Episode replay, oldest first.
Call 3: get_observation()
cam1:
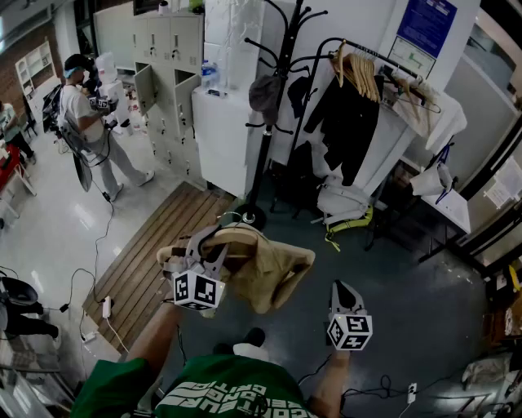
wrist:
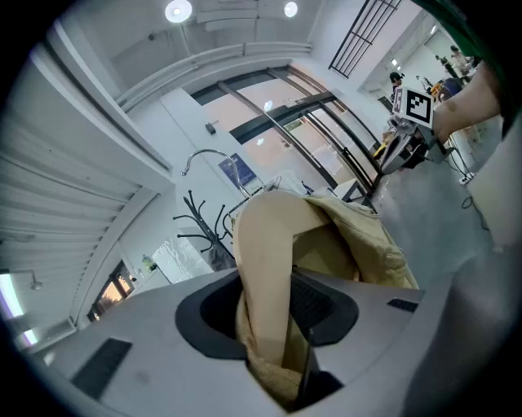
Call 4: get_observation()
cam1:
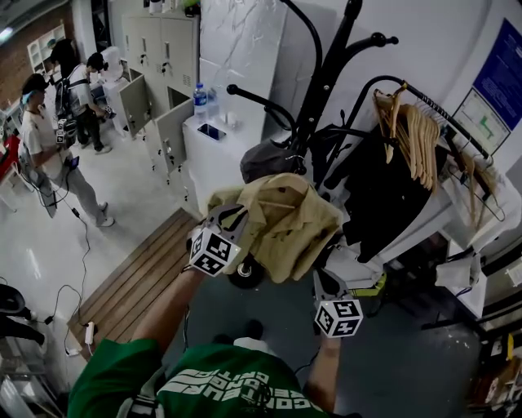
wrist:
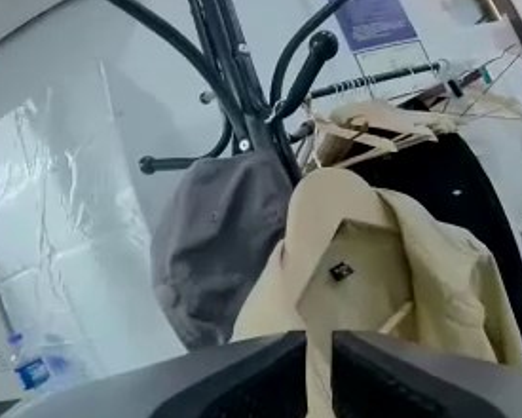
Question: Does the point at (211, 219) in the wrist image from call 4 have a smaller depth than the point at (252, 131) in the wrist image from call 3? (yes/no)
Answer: Yes.

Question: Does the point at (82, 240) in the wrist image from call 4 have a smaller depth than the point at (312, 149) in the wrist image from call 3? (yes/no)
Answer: Yes.

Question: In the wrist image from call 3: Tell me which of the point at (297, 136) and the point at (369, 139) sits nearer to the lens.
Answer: The point at (297, 136).

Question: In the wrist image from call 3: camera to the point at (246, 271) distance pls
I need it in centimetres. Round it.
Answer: 8 centimetres.

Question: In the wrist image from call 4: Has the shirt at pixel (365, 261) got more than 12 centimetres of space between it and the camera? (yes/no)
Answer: Yes.

